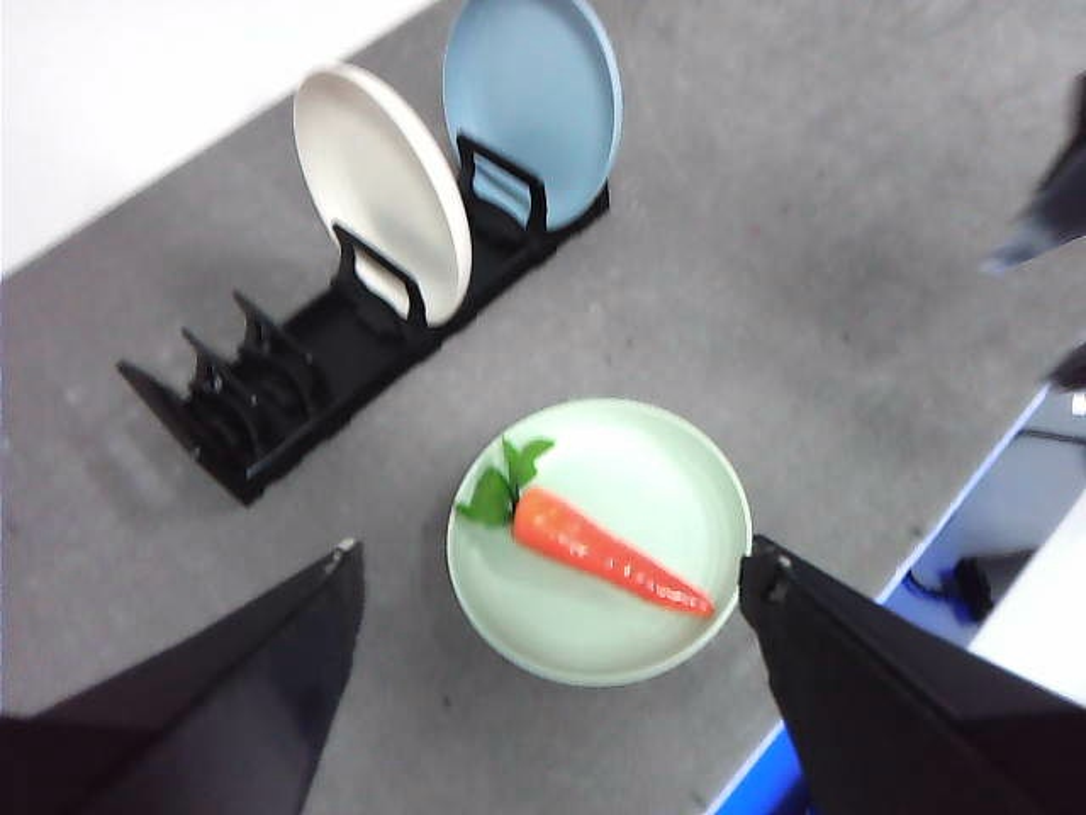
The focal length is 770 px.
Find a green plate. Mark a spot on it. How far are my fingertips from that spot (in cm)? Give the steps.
Where the fingertips would meet: pixel (555, 564), depth ~ 13.3 cm
Green plate: pixel (635, 466), depth ~ 55.6 cm
Ahead = object depth - fingertip depth = 55.6 - 13.3 = 42.3 cm
Right of the fingertips ~ 5.8 cm
Down from the fingertips ~ 1.5 cm
Straight-line distance = sqrt(ahead**2 + right**2 + down**2) = sqrt(42.3**2 + 5.8**2 + 1.5**2) = 42.7 cm
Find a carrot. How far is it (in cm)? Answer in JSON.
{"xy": [552, 527], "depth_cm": 50.8}
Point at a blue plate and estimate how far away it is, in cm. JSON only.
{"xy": [533, 92], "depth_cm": 65.5}
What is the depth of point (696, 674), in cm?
47.9
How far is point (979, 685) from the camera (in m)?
0.08
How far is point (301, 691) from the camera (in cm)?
10.5
